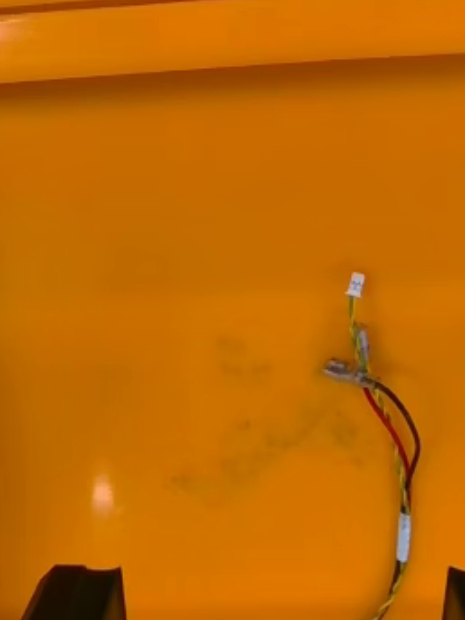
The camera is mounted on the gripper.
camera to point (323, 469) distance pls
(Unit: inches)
11.0 in
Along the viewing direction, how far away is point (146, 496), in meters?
0.293 m
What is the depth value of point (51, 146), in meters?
0.236 m
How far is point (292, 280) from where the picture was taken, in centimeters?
24.8 cm
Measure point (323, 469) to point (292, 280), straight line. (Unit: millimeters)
80 mm
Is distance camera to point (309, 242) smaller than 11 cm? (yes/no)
no
